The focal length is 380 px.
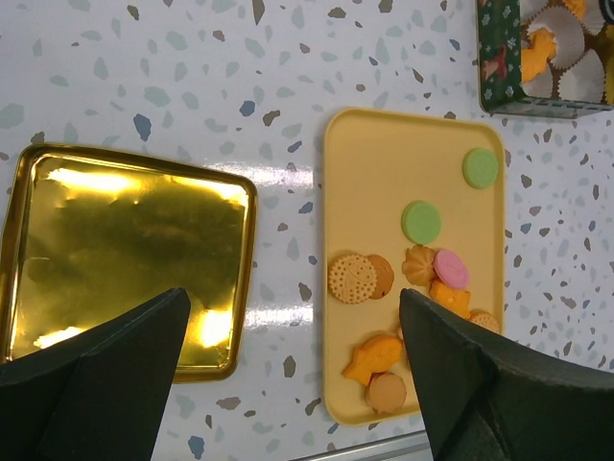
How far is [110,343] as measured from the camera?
9.0cm

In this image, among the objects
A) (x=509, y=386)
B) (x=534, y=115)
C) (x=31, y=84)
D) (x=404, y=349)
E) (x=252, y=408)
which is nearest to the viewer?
(x=509, y=386)

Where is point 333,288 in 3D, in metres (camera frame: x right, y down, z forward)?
(0.019, 0.051, 0.346)

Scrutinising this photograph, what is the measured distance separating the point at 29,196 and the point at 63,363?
259mm

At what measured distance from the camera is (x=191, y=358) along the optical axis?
31.5 cm

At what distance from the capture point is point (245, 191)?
1.076 ft

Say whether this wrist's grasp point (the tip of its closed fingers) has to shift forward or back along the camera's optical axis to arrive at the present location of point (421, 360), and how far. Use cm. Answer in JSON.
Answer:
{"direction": "back", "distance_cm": 2.8}

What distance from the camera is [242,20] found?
12.92 inches

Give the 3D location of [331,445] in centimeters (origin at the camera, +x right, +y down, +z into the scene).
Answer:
(1.8, 20.8, 36.5)

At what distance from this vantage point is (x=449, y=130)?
405mm

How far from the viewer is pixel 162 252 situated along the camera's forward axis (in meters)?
0.307

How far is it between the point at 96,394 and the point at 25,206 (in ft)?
0.841

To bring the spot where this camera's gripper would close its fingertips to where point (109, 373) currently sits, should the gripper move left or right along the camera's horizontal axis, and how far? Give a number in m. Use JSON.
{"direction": "left", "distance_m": 0.040}

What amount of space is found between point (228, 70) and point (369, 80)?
5.50 inches

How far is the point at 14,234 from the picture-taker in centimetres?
27.0

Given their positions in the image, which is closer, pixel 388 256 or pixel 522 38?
pixel 388 256

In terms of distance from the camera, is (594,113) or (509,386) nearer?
(509,386)

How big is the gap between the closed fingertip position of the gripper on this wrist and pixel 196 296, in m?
0.194

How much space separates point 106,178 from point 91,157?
0.061 ft

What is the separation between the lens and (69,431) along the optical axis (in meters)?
0.074

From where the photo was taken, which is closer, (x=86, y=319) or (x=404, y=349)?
(x=86, y=319)

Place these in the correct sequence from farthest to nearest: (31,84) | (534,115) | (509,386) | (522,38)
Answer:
(534,115) > (522,38) > (31,84) > (509,386)

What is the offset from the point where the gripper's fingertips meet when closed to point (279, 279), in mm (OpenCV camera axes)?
(-23, 17, 196)

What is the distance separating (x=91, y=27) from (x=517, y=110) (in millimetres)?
426

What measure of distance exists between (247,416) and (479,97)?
1.360 ft

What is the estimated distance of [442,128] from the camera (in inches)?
15.83

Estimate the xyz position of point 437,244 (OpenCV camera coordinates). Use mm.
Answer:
(134, 12, 402)
